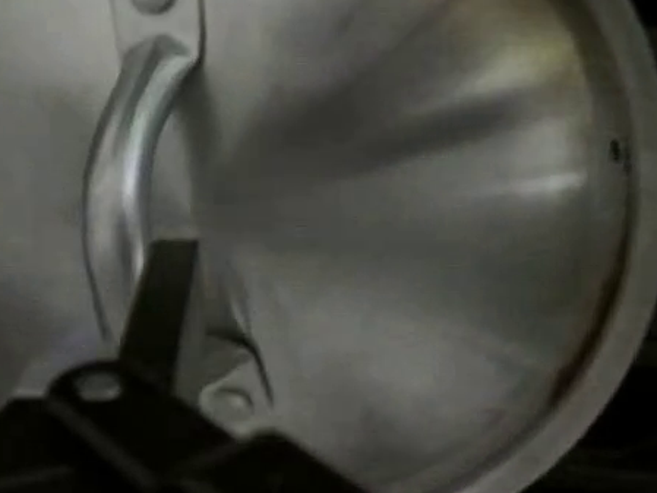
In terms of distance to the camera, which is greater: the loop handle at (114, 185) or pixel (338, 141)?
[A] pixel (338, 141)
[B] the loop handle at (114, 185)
[A]
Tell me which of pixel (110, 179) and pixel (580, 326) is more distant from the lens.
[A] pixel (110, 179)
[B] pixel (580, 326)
[B]
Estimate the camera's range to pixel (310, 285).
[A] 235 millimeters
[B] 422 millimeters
[A]
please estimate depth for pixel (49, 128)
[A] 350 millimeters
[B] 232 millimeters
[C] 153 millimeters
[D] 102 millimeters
[B]
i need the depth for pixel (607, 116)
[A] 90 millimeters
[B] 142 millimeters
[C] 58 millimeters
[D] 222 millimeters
[D]
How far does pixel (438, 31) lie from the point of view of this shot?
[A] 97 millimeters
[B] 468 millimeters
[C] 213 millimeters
[C]
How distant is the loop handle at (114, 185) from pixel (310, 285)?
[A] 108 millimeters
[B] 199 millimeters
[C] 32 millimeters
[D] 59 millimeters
[D]
